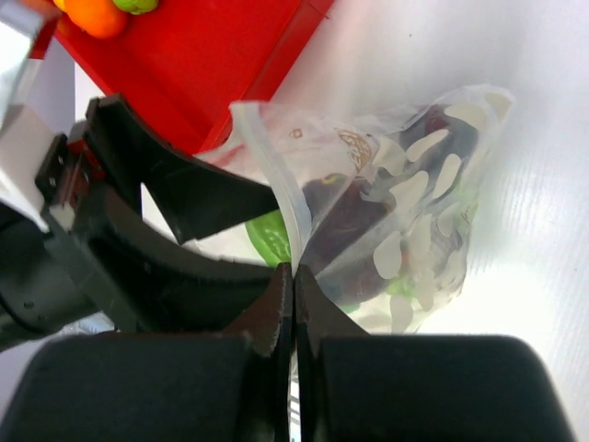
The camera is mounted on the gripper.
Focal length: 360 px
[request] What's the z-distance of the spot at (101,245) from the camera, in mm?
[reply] about 127 mm
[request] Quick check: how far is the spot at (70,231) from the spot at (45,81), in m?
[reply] about 0.648 m
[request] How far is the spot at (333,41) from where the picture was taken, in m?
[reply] about 0.390 m
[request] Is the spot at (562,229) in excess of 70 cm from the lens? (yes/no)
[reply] no
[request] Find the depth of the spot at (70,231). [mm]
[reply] about 124 mm
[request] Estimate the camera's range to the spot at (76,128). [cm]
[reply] about 16.2 cm
